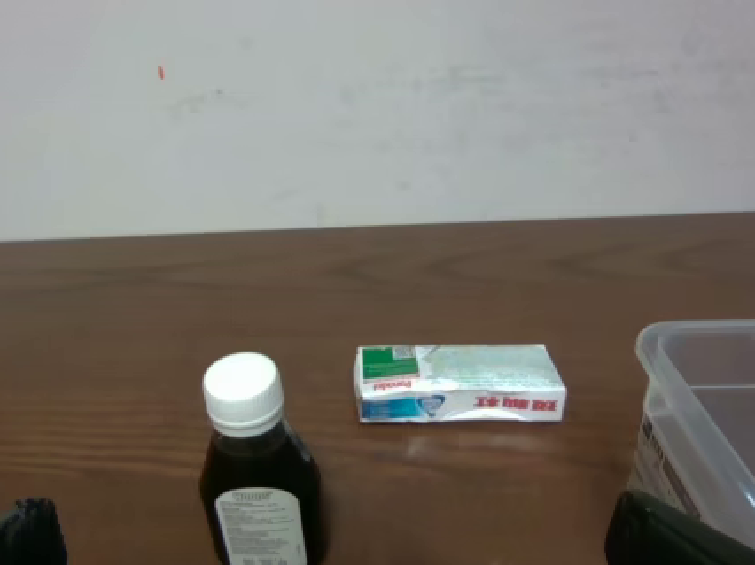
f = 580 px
teleop here, will the box at (420, 383) fit between the pads at 0.08 m open? (Y/N)
=> Y.
Can you tell how far the box at (420, 383) is from the camera?
=> 0.335 m.
Work out how far the box at (420, 383) is from the bottle at (259, 480).
=> 0.135 m.
Could you tell me how long the box at (420, 383) is in the real world?
=> 0.119 m.
Where along the depth axis is the bottle at (259, 480), counting from the camera?
=> 0.232 m.
